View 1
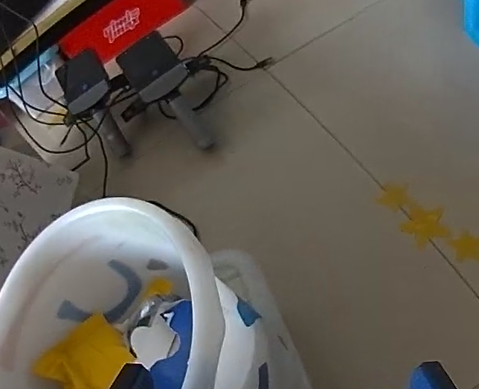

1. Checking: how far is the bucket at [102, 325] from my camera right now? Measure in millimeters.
It's 333 millimetres away.
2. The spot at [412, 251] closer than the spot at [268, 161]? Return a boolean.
true
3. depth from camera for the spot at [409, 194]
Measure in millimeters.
It's roughly 552 millimetres from the lens.
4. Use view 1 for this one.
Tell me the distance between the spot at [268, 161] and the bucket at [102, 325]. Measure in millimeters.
Looks like 390 millimetres.
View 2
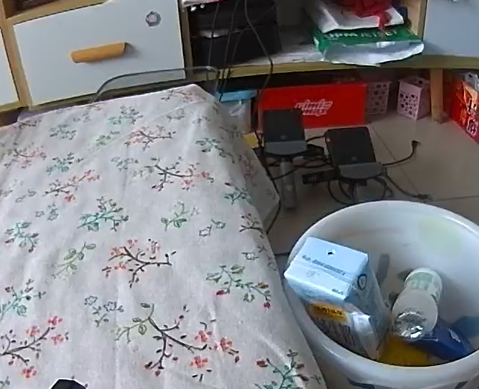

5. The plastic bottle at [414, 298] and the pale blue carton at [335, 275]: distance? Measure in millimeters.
Roughly 99 millimetres in a straight line.
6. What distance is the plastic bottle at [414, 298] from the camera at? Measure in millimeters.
That's 333 millimetres.
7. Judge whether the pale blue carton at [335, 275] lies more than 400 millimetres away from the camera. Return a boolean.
false
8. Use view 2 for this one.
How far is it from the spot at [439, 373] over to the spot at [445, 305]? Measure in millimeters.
It comes to 177 millimetres.
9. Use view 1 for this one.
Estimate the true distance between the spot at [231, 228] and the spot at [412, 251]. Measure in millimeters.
About 244 millimetres, straight-line.
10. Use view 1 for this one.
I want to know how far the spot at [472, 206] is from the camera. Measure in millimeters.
Roughly 510 millimetres.
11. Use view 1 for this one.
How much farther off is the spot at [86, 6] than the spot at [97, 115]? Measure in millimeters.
130 millimetres behind.
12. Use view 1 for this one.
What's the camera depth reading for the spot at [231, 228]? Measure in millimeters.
The depth is 626 millimetres.
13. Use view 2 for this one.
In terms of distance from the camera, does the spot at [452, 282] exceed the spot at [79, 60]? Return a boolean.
false
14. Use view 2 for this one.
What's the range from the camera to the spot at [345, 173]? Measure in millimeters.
It's about 812 millimetres away.
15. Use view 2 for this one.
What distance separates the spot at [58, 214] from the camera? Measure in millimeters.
Its depth is about 409 millimetres.
